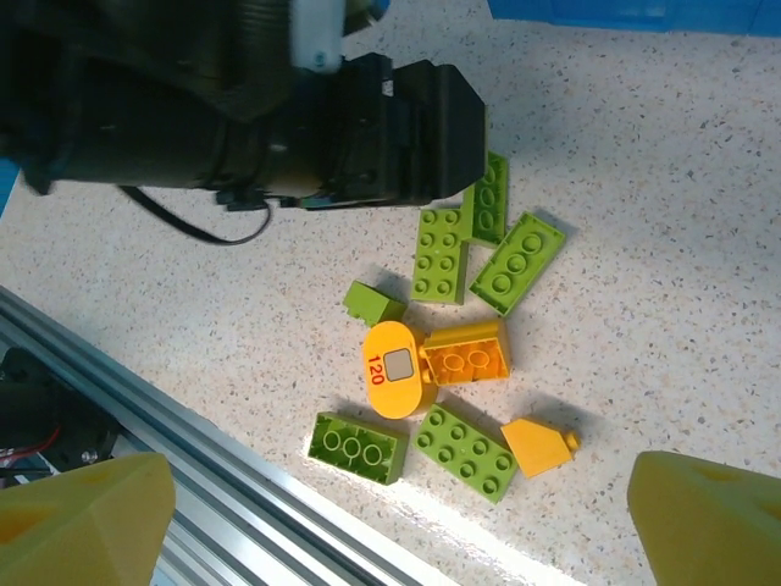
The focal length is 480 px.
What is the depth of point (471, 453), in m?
0.292
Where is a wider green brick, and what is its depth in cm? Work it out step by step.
Location: (367, 451)
Edges: (313, 434), (403, 462)
Span in the image = sqrt((403 - 313)**2 + (462 - 434)**2) = 94 px
True span ~ 6.7 cm
Depth = focal length * true span / span in the image = 480 * 6.7 / 94 = 34.2 cm
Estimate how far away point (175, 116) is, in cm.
15.1
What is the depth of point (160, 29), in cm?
11.7
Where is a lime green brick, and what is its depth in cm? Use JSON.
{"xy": [483, 208], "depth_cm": 31.6}
